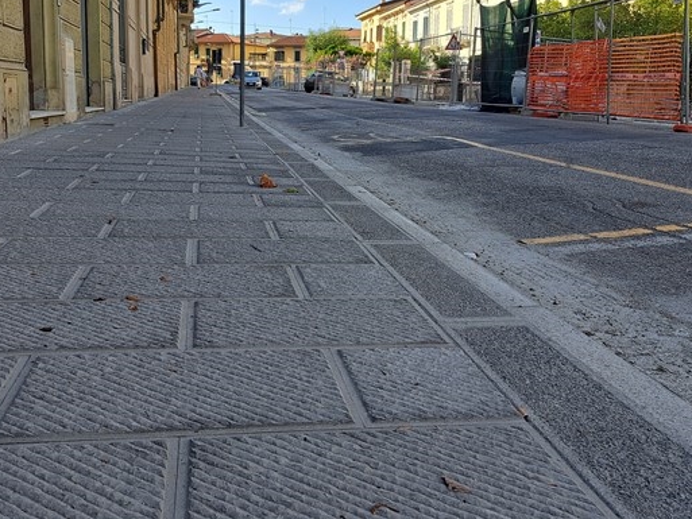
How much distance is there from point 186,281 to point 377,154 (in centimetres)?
760

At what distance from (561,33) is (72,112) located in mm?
24627

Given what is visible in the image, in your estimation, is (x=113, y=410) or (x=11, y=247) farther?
(x=11, y=247)

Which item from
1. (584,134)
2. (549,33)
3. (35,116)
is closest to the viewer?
(35,116)

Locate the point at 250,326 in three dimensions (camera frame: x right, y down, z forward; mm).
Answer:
(-371, 262, 3239)

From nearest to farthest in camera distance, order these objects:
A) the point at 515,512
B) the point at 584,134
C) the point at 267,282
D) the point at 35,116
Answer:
the point at 515,512, the point at 267,282, the point at 35,116, the point at 584,134

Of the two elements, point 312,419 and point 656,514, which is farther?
point 312,419

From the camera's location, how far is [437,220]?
624 cm

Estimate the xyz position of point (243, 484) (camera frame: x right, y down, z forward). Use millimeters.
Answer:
(-247, 543, 2008)

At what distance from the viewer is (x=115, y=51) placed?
70.2 ft

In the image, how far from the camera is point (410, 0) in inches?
2840

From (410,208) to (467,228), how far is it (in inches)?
37.9

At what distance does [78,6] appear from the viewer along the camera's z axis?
1615cm

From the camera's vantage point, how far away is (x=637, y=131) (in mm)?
15143

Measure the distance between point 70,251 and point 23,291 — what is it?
82 centimetres

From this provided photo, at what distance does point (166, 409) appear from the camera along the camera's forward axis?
2428mm

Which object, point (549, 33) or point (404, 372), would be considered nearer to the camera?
point (404, 372)

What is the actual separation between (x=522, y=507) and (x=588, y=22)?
3289cm

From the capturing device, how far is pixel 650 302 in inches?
155

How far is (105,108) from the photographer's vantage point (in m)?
19.5

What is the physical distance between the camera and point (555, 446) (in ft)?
7.38

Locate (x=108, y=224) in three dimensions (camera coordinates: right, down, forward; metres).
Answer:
(-1.48, -0.22, 5.24)

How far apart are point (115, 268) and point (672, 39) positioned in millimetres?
17834
